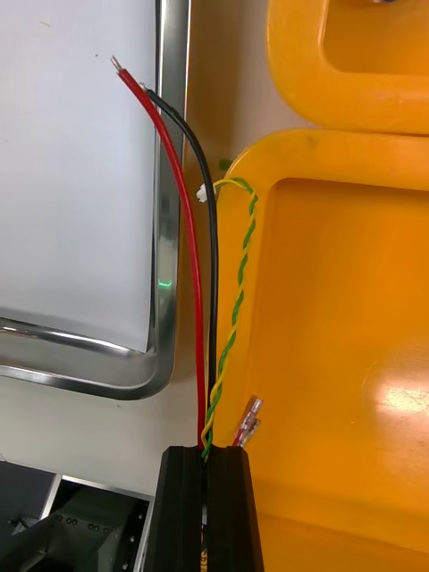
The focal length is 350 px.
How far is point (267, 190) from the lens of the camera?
0.117 metres

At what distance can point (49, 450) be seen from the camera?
31.0 centimetres

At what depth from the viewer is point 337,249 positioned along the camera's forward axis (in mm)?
187

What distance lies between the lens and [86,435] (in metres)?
0.292

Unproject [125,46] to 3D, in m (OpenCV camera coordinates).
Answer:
(-0.038, -0.113, 0.164)

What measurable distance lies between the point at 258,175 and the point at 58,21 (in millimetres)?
134

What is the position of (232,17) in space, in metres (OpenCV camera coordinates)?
(0.012, -0.120, 0.156)

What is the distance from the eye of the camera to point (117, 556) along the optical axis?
0.508 metres

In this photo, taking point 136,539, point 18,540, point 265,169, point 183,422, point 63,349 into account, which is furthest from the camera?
point 136,539

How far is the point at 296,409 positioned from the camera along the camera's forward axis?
0.773ft

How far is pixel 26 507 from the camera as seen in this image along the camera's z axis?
1.950 feet

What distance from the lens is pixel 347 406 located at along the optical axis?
0.227 metres

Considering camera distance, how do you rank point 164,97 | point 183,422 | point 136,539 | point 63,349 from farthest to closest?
1. point 136,539
2. point 183,422
3. point 63,349
4. point 164,97

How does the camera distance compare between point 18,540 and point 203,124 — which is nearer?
point 203,124

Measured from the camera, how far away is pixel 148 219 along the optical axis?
0.198m

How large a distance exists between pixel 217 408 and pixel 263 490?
160 millimetres

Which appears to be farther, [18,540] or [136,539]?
[136,539]

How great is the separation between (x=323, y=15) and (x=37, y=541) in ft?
2.066

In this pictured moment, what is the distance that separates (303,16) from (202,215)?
4.15 inches

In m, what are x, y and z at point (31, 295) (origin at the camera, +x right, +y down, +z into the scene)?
(-0.118, 0.007, 0.237)

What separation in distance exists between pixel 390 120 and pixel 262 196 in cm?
4.3

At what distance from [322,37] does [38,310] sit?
8.78 inches
